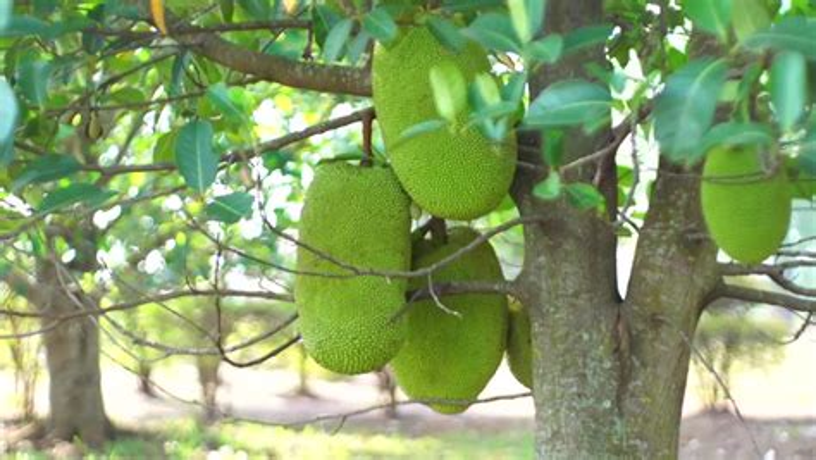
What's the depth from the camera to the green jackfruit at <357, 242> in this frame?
around 3.67 meters
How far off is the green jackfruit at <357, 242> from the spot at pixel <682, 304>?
around 0.62 meters
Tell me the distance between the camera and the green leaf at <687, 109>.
around 2.46 meters
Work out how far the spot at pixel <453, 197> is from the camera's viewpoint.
around 3.52 meters
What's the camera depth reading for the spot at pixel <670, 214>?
around 3.46 meters
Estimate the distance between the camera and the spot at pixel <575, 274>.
around 3.50 meters
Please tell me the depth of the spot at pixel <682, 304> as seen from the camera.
around 3.48 meters
